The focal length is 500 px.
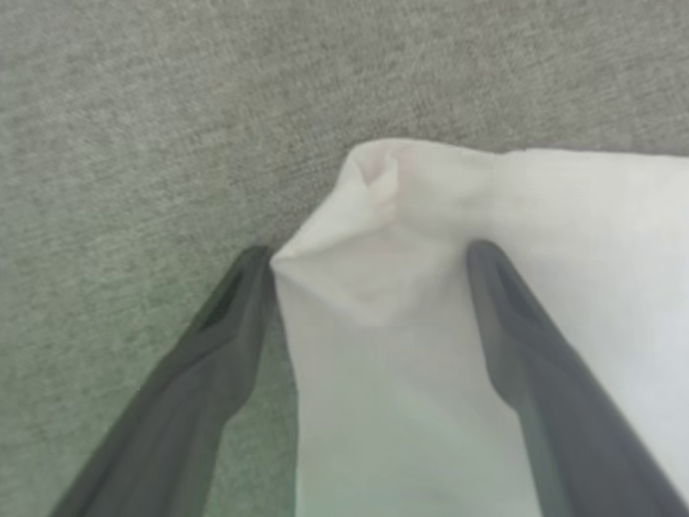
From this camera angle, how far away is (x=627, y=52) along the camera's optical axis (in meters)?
0.096

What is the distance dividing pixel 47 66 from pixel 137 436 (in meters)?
0.079

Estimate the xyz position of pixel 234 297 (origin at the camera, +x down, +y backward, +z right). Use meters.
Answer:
(0.007, -0.090, -0.019)

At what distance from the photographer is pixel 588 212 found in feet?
0.332

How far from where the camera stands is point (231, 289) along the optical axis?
92mm

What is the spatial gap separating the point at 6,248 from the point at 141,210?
0.094 feet

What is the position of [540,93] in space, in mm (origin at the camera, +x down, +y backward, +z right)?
(-35, -97, 41)

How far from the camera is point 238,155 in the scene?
4.00 inches

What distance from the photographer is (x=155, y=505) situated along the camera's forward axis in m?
0.064

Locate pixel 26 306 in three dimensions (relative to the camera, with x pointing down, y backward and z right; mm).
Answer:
(10, -106, -64)

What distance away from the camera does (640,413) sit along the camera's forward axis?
0.105 meters

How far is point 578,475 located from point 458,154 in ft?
0.206

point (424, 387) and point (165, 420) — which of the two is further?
point (424, 387)

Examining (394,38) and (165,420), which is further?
(394,38)

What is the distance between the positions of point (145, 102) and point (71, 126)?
16 mm

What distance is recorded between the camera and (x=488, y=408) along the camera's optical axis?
0.346 ft

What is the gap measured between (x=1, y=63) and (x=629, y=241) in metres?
0.137

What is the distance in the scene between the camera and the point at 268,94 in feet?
0.329

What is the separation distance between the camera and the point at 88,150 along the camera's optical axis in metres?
0.103

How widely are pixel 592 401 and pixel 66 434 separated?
10.2 cm

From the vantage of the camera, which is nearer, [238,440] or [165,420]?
[165,420]
